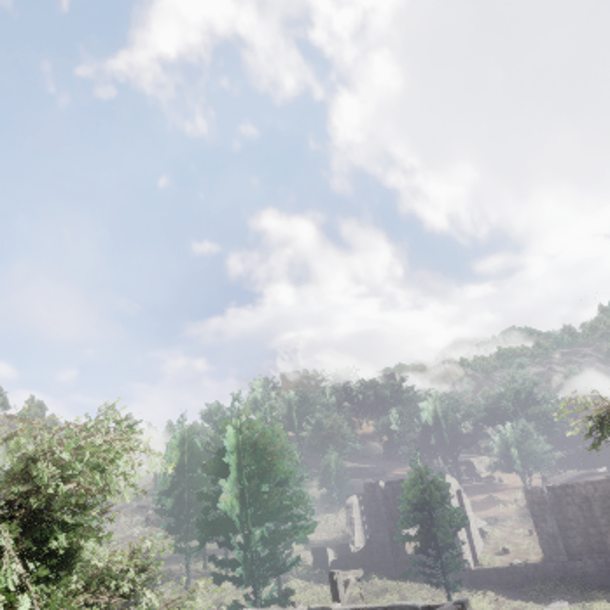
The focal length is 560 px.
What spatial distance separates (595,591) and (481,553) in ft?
33.5

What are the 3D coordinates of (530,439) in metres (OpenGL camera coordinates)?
(24.27, -14.75, -66.48)

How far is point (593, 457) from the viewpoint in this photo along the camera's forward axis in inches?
3398

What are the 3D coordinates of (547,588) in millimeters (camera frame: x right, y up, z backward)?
(14134, -16863, -36720)

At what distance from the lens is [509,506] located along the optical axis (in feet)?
198

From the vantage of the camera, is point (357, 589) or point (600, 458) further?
point (600, 458)

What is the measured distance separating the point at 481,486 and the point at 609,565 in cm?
4484

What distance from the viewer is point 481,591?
36.2m

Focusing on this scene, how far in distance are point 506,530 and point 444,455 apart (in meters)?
26.9

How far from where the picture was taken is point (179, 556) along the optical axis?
53213 mm

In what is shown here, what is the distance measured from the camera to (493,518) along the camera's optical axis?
5785cm

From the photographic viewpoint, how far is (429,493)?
31269 mm

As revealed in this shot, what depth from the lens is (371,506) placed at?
4266 cm

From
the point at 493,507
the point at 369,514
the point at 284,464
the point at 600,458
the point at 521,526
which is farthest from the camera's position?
the point at 600,458

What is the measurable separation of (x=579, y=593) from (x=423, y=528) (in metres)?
12.1

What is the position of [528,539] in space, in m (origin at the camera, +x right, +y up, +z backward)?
(17.87, -19.16, -50.01)

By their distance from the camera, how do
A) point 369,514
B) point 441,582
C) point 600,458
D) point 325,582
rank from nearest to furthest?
point 441,582
point 325,582
point 369,514
point 600,458

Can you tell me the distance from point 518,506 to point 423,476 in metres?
34.5

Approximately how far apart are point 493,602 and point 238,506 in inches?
701

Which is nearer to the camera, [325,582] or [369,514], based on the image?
[325,582]

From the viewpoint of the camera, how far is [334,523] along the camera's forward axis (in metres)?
64.8

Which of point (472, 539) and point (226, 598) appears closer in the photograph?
point (226, 598)

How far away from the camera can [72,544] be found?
17.4ft
